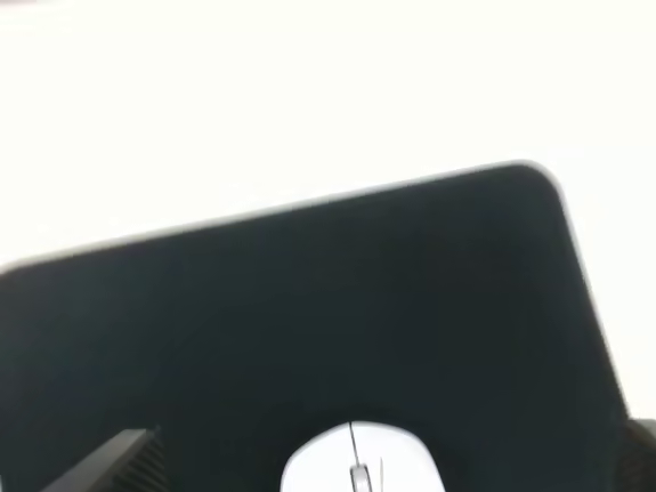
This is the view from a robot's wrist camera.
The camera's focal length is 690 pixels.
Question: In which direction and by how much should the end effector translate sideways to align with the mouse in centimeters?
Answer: 0.6 to the left

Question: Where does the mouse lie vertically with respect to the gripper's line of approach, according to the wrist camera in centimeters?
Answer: 7.7 down

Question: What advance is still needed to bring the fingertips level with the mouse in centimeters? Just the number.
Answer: 8.2

